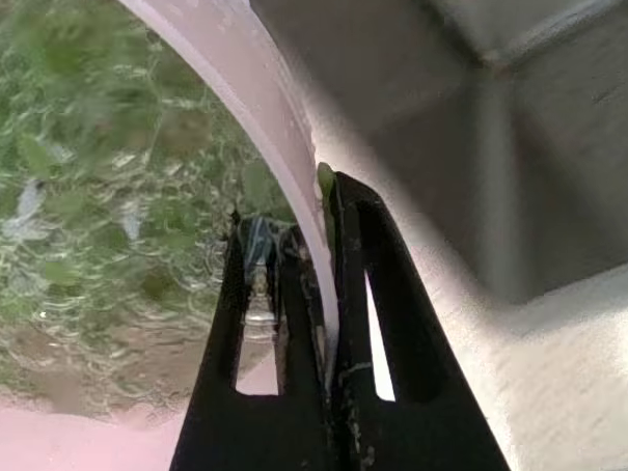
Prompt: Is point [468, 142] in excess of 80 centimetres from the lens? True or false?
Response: false

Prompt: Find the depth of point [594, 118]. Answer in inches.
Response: 13.7

